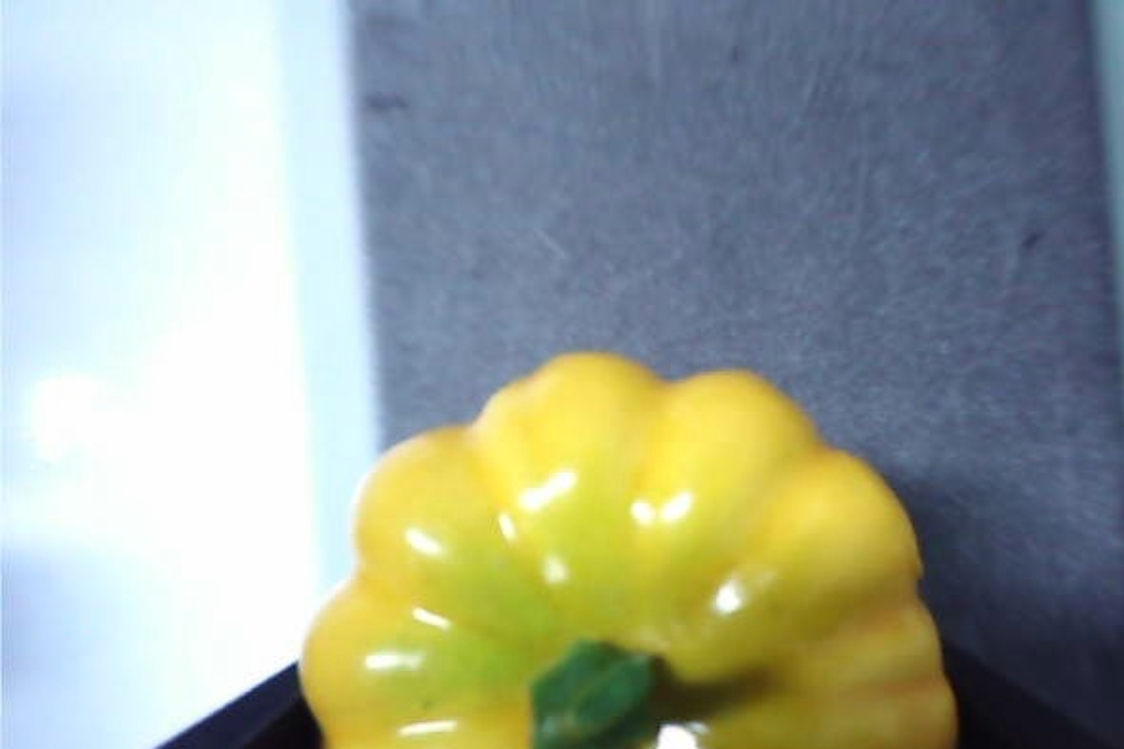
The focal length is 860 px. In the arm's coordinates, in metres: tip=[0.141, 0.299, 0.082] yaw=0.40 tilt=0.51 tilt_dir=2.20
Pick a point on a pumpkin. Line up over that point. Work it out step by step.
Pumpkin: at (629, 629)
Where the gripper would land: (631, 661)
Error right in the picture ≈ 0.004 m
Error up in the picture ≈ 0.007 m
Picture right, in the arm's axes = (cos(yaw), sin(yaw)) = (cos(0.40), sin(0.40)) = (0.921, 0.389)
Picture up, in the arm's axes = (-sin(yaw), cos(yaw)) = (-0.389, 0.921)
Move = error right * picture right + error up * picture up = 0.004 * (0.921, 0.389) + 0.007 * (-0.389, 0.921) = (0.001, 0.008) m
New position = tip + move = (0.141, 0.299) + (0.001, 0.008) = (0.142, 0.307) m
Distance to move = sqrt(0.001^2 + 0.008^2) = 0.008 m
Already lined up (within 0.02 m)? 0.008 < 0.02, so yes
